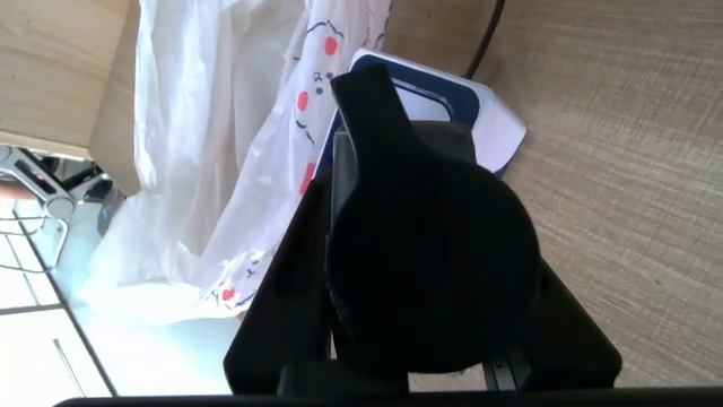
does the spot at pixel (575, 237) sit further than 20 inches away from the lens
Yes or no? No
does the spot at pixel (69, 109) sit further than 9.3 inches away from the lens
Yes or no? Yes
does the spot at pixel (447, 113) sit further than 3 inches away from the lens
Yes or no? Yes
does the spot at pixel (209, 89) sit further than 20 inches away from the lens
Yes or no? No
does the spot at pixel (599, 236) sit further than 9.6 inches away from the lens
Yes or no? No
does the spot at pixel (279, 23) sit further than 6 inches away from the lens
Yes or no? Yes
